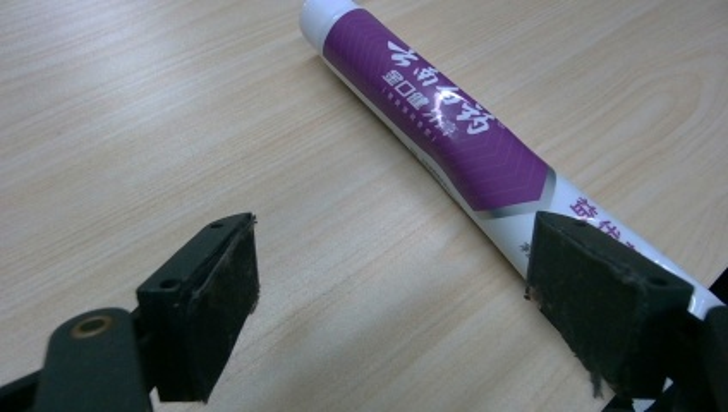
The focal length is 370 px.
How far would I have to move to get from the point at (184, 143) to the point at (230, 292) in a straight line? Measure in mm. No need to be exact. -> approx. 105 mm
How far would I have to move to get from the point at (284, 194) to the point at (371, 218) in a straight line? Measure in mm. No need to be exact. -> approx. 37 mm
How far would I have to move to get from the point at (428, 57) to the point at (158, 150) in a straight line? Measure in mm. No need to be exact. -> approx. 138 mm
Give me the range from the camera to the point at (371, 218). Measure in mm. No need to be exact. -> approx. 146 mm
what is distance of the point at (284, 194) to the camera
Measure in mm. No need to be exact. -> approx. 150 mm
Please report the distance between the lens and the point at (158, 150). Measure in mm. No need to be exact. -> approx. 160 mm
